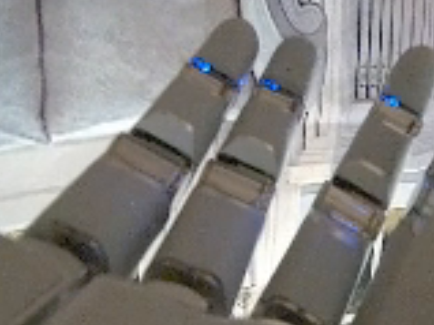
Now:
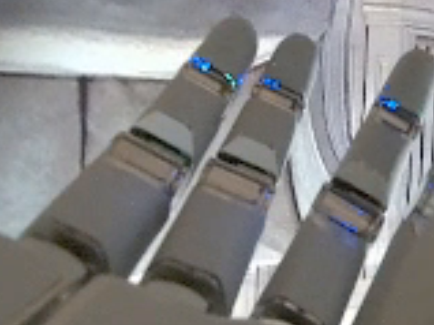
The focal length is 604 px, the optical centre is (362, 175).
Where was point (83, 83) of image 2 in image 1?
out of view
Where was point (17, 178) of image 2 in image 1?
out of view
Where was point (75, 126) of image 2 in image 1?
out of view
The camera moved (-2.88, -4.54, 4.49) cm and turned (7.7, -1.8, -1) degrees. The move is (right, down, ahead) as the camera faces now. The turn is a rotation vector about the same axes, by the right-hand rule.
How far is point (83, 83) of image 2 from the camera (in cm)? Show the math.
Same point in image 1: out of view, so can't triangulate
Depth ≈ 40.5 cm
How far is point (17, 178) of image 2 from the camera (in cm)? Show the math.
Same point in image 1: out of view, so can't triangulate
Depth ≈ 39.2 cm
